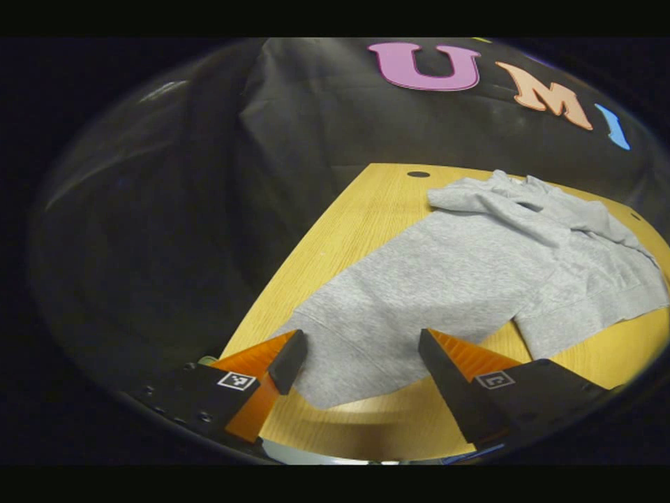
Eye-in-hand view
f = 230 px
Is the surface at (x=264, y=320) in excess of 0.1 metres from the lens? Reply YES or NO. YES.
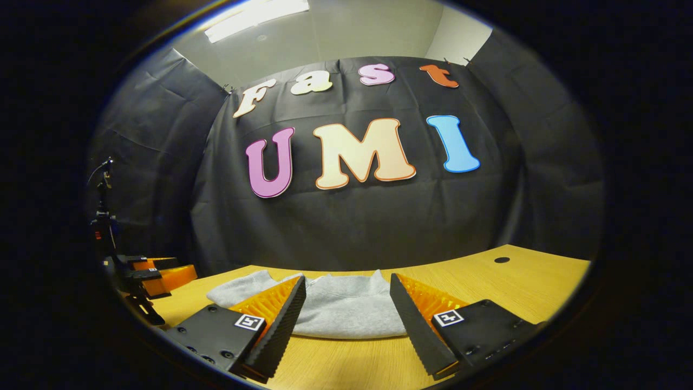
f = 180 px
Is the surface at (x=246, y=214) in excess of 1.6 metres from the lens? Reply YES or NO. NO.
